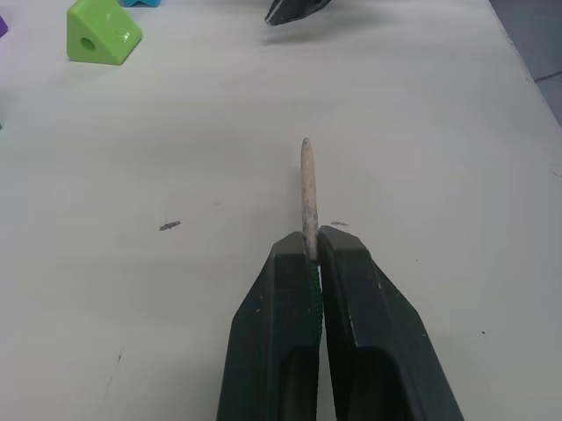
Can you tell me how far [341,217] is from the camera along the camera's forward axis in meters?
0.12

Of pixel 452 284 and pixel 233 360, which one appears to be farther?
pixel 452 284

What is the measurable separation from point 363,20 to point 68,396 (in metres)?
0.23

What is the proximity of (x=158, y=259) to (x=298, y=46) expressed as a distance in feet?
0.47

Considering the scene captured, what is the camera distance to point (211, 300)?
106 millimetres

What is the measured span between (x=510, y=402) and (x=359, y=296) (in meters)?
0.06

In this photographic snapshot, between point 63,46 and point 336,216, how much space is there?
19.3 centimetres

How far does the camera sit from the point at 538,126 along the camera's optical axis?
15.2 centimetres

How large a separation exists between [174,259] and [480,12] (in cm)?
23.6

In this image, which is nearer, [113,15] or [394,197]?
[394,197]

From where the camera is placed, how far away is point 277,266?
0.08 metres

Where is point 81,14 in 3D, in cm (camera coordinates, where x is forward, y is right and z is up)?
(16.8, -9.8, 9.6)

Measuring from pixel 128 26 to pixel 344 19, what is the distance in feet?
0.41

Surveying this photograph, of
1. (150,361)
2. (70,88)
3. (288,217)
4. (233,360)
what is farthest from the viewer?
(70,88)

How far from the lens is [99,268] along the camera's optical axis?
11.3 centimetres

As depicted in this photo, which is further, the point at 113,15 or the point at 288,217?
the point at 113,15

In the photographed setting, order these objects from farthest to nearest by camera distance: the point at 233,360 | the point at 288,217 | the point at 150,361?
1. the point at 288,217
2. the point at 150,361
3. the point at 233,360

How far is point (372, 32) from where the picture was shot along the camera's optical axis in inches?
7.95

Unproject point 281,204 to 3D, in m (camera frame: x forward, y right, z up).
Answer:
(0.127, 0.000, 0.002)

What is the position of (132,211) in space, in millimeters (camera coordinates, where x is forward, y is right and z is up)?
(127, -55, -1)

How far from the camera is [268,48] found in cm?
19.3

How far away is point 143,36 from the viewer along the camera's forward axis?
206mm

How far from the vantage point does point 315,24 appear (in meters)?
0.21
